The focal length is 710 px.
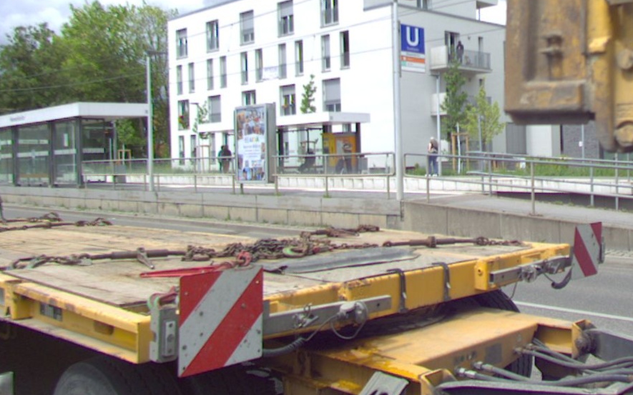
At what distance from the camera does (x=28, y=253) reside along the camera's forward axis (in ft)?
18.1

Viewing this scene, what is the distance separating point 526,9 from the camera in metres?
1.18

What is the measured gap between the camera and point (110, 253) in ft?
18.0

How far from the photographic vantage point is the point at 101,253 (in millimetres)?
5473

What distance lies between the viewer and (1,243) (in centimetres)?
658

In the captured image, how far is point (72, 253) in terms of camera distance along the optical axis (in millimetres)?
5378

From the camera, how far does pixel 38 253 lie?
5.51 metres
